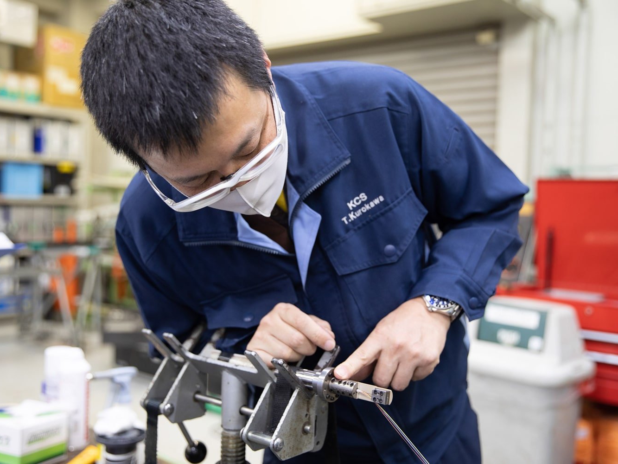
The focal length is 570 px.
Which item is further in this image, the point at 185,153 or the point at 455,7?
the point at 455,7

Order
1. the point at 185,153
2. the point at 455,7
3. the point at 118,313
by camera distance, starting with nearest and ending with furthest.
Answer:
the point at 185,153 < the point at 455,7 < the point at 118,313

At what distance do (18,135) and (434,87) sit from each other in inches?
139

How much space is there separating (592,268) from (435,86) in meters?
1.97

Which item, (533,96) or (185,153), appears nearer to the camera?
(185,153)

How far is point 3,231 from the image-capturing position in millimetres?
4390

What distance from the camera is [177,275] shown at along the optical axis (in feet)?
3.25

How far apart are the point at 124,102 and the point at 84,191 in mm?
5282

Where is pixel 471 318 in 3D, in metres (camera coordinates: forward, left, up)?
(0.89, -0.25, -0.13)

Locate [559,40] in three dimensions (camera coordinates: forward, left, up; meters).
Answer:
(3.31, -1.45, 1.11)

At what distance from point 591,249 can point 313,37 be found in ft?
8.93

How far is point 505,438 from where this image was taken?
1862mm

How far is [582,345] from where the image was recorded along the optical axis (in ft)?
6.19

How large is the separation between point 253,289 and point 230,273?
48 millimetres

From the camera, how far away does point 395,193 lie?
3.10 ft

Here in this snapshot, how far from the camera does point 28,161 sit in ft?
16.7

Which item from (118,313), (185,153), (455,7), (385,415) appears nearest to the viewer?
(185,153)

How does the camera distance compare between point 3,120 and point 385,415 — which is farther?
point 3,120

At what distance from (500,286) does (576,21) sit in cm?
191

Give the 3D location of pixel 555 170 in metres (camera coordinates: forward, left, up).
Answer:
(2.55, -1.10, 0.28)

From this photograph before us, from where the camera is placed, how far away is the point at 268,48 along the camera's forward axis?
14.5ft

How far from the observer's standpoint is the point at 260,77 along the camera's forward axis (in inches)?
29.0

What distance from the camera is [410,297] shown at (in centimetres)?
89
